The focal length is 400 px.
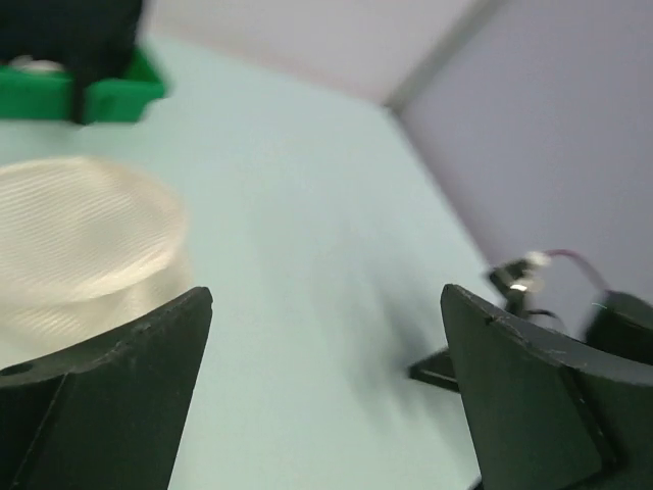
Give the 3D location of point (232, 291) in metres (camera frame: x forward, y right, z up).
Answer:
(0.390, -0.096, -0.042)

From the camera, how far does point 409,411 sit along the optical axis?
17.56 inches

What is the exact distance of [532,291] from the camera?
447mm

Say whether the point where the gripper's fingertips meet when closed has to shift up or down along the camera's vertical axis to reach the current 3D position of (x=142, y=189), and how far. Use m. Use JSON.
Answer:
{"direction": "up", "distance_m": 0.076}

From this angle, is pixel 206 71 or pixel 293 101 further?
pixel 293 101

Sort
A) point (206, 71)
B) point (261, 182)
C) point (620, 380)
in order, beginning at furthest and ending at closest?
point (206, 71), point (261, 182), point (620, 380)

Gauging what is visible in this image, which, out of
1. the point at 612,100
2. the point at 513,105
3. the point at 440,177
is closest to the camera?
the point at 612,100

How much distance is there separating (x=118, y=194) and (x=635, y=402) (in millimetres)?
406

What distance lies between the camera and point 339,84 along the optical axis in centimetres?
85.2

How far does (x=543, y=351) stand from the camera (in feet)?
0.28

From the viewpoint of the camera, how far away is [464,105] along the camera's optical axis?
34.81 inches

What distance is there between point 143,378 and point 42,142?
361 millimetres

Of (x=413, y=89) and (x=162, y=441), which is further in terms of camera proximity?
(x=413, y=89)

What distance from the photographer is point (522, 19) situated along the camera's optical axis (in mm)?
791

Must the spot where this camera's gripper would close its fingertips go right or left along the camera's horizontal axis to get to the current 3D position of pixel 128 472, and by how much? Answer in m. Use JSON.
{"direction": "left", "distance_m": 0.044}

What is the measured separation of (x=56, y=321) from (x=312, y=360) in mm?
224

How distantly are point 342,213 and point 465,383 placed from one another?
461 millimetres

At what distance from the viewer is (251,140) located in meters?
0.55

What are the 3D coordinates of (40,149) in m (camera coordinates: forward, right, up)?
(0.351, -0.258, 0.088)

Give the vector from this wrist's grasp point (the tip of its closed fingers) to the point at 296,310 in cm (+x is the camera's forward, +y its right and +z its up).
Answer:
(27.6, -3.4, -4.9)

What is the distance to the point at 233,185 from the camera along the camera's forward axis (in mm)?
475

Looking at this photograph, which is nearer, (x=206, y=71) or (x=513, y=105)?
(x=206, y=71)

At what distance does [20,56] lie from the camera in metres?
0.33

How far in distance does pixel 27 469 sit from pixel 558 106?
894 millimetres

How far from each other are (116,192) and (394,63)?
704mm

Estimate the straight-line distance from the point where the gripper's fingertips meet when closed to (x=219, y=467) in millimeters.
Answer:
226

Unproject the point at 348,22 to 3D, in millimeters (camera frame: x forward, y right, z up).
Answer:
(729, 34, 415)
